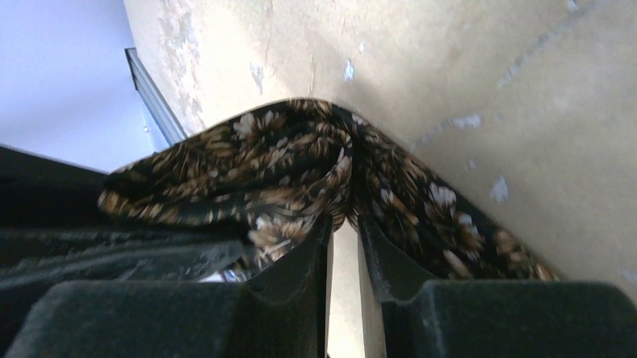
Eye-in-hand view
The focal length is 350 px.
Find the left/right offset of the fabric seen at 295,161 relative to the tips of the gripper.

left: 1.8 cm

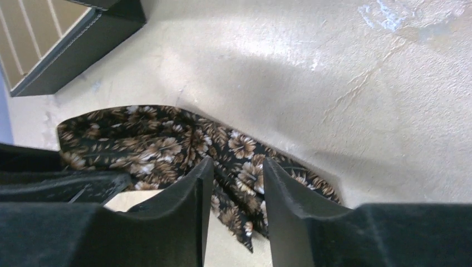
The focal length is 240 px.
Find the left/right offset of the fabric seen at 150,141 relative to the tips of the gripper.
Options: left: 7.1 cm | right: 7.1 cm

left: 7.1 cm

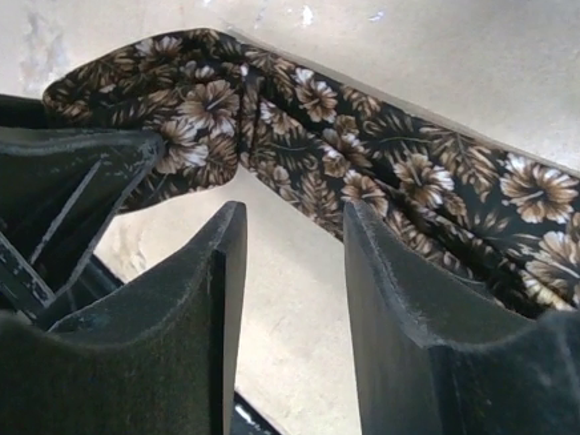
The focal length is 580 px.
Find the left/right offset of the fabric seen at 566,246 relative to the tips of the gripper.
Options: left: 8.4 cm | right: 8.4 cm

right: 8.4 cm

